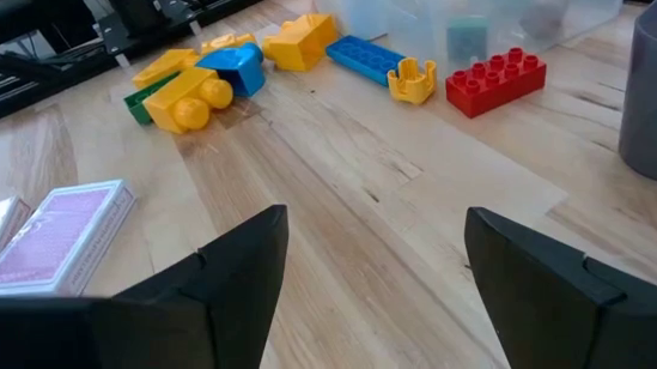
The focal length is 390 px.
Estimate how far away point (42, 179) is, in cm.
35.9
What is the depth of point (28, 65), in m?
0.482
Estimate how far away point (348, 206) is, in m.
0.247
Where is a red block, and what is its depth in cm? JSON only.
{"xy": [502, 79], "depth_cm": 28.0}
